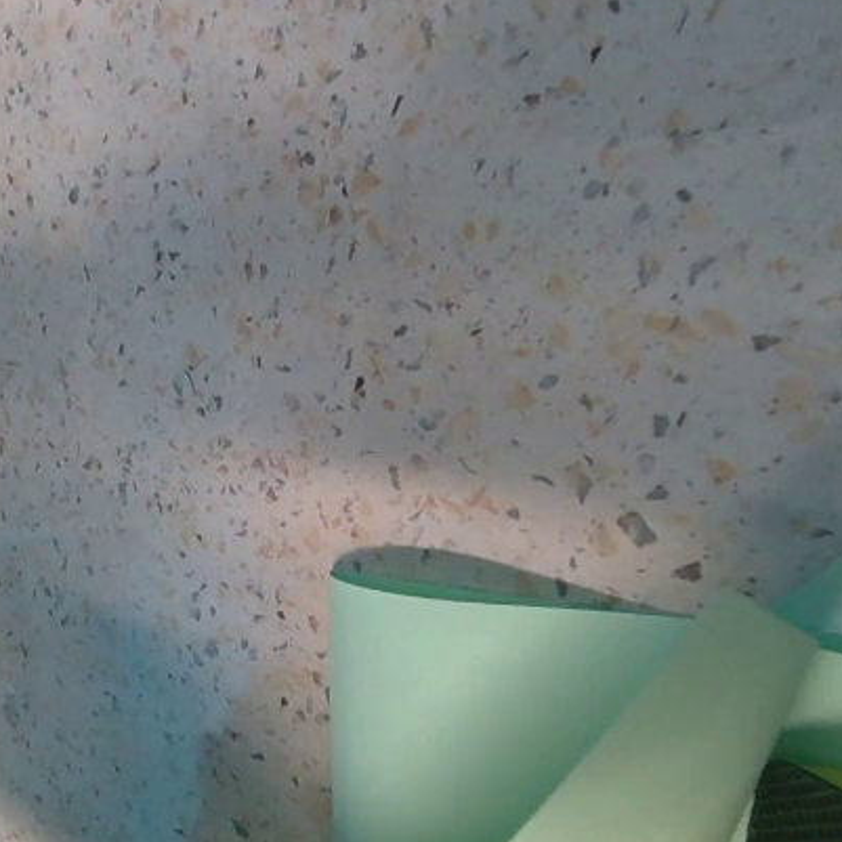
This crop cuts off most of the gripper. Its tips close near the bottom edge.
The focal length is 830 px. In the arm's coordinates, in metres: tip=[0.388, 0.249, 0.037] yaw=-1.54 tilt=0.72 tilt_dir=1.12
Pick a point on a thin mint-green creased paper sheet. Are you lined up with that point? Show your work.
Thin mint-green creased paper sheet: at (540, 752)
Going straight down, the gripper lands at: (482, 730)
Error right in the image ≈ 0.008 m
Error up in the image ≈ -0.001 m
Image right, in the arm's axes = (cos(yaw), sin(yaw)) = (cos(-1.54), sin(-1.54)) = (0.031, -1.000)
Image up, in the arm's axes = (-sin(yaw), cos(yaw)) = (1.000, 0.031)
Move = error right * image right + error up * image up = 0.008 * (0.031, -1.000) + (-0.001) * (1.000, 0.031) = (-0.001, -0.008) m
New position = tip + move = (0.388, 0.249) + (-0.001, -0.008) = (0.387, 0.241) m
Distance to move = sqrt((-0.001)^2 + (-0.008)^2) = 0.008 m
Lined up (within 0.02 m)? 0.008 < 0.02, so yes
